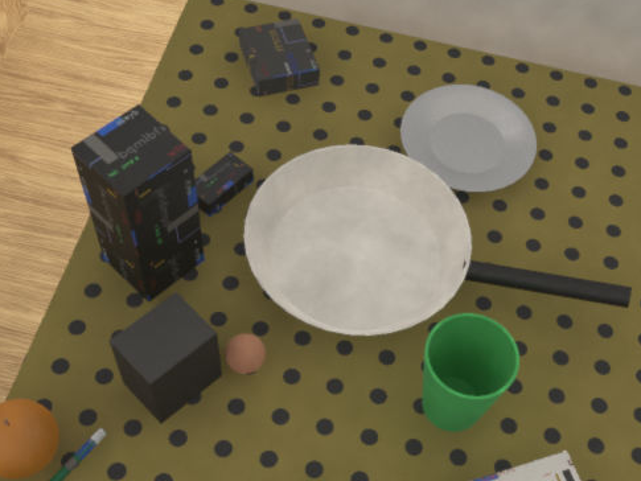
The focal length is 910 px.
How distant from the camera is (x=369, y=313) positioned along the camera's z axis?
957mm

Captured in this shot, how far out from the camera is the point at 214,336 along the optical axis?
0.84 m

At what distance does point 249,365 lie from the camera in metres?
0.89

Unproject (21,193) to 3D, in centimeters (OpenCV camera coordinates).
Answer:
(-63.2, -9.8, 199.1)

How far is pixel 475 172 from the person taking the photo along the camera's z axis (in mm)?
1067

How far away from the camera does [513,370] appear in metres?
0.81

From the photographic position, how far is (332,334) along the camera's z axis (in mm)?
946

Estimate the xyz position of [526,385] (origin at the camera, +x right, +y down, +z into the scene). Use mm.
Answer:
(212, 149, 923)

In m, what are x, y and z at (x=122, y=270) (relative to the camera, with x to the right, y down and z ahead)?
(-0.204, 0.031, 0.956)

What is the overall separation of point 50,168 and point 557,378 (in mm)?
1410

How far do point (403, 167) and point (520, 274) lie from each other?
187 millimetres

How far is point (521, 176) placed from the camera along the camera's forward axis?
1.05 m

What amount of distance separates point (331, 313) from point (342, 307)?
1.5 cm

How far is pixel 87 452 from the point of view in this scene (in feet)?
2.83

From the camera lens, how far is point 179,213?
2.912 feet
